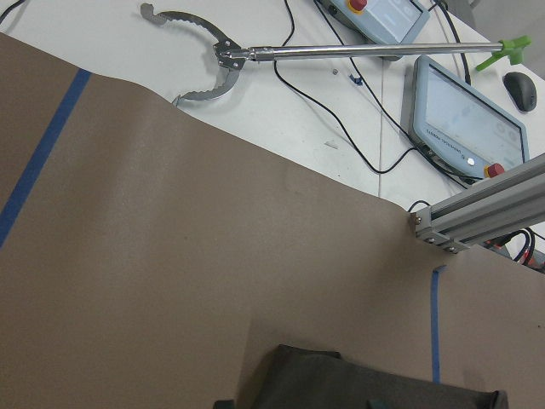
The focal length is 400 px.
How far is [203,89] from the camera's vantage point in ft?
1.711

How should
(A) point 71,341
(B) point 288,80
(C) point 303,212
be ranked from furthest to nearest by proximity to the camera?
(B) point 288,80 → (C) point 303,212 → (A) point 71,341

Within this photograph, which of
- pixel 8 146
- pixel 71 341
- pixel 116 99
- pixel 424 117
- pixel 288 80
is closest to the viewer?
pixel 71 341

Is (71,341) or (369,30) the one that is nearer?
(71,341)

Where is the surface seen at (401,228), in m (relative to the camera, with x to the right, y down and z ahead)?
(0.144, 0.025, 0.445)

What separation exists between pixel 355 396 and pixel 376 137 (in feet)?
1.410

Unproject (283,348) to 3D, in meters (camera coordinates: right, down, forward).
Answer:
(0.009, 0.117, 0.327)

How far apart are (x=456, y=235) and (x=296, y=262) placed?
0.189 m

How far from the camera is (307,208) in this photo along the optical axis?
15.57 inches

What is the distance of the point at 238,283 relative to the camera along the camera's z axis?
13.09 inches

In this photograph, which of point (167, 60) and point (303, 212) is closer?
point (303, 212)

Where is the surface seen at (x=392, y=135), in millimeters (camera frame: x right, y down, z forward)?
(203, -121, 674)

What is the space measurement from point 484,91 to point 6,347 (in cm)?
97.7

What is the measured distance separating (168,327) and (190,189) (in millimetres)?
116

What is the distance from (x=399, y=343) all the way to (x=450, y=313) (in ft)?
0.286

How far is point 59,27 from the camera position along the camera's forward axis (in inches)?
17.97

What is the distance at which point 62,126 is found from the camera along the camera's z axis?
0.311 metres

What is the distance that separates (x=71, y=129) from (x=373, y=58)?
0.585 metres

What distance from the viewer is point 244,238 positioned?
350mm

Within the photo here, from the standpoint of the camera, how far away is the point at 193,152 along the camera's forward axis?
357mm

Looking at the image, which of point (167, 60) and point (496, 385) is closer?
point (496, 385)

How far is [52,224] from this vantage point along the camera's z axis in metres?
0.282

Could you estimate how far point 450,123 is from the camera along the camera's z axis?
72.9 centimetres
